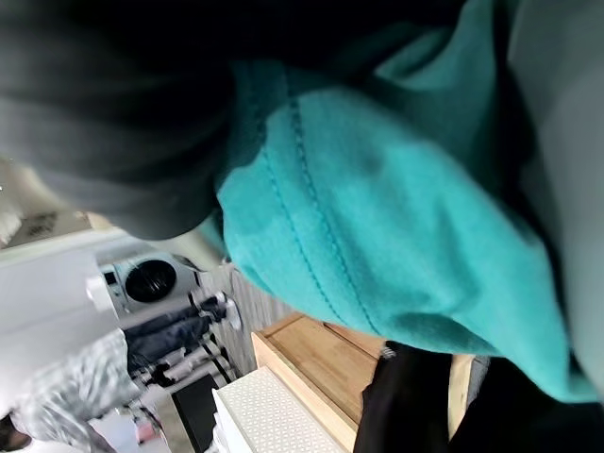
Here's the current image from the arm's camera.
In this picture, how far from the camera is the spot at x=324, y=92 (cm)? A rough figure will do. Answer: 8
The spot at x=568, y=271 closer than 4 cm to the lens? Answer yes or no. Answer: No.
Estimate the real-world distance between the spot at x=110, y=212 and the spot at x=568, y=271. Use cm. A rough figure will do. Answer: 13
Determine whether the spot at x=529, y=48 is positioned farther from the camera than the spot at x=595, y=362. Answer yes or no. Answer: No.
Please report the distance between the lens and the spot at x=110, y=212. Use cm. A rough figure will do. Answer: 7
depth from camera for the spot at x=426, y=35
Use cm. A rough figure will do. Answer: 7
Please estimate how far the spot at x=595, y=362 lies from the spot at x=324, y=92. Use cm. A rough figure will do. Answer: 12
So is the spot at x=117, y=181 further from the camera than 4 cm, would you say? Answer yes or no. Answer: Yes.
